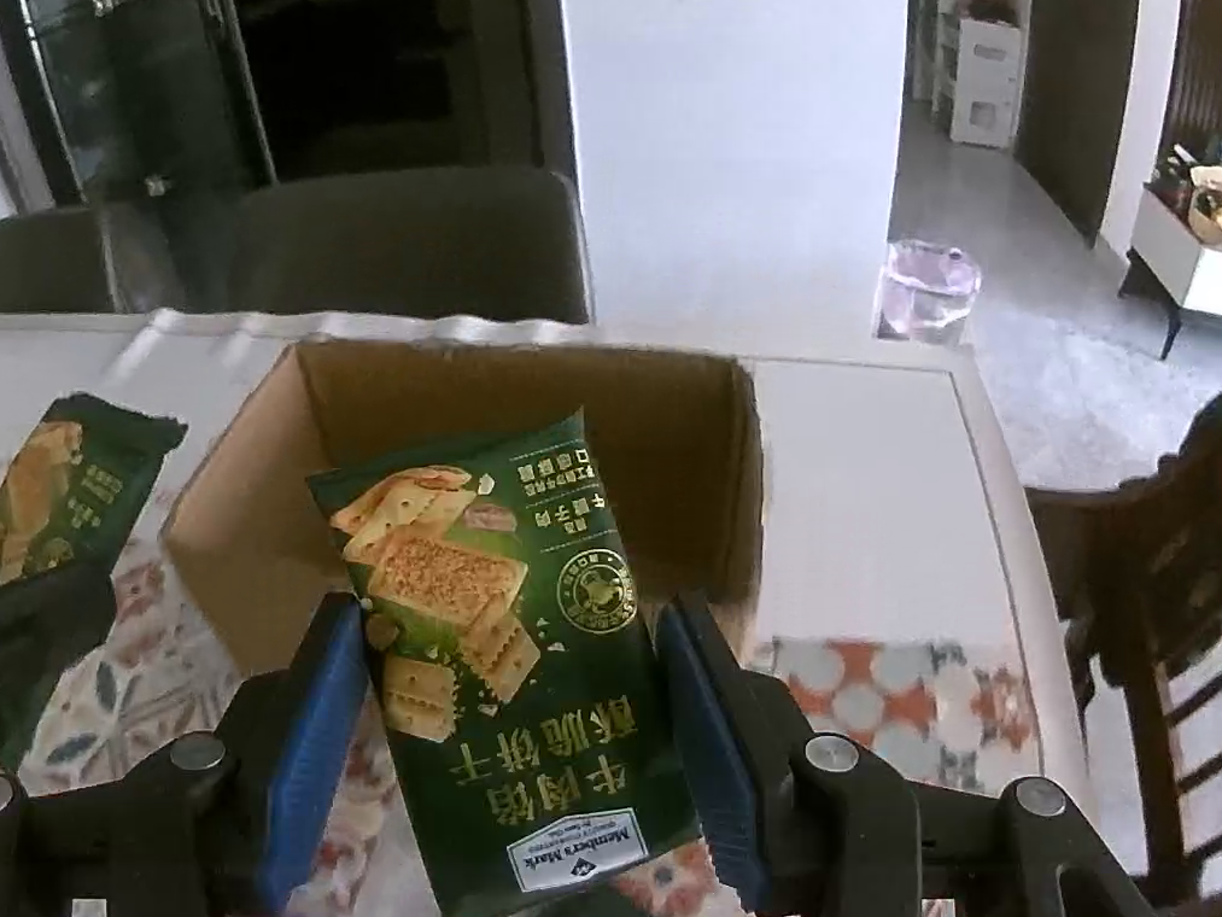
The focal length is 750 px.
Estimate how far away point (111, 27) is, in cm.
141.9
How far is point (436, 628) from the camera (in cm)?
10.7
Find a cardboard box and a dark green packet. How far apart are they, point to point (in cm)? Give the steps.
Cardboard box: at (672, 421), depth ≈ 35.3 cm
Dark green packet: at (525, 710), depth ≈ 10.2 cm
Difference in the image plane ≈ 8.4 cm
Depth difference = 35.3 - 10.2 = 25.1 cm
Total distance = √(difference in the image plane² + depth difference²) = √(8.4² + 25.1²) = 26.5 cm
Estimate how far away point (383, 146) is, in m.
1.640
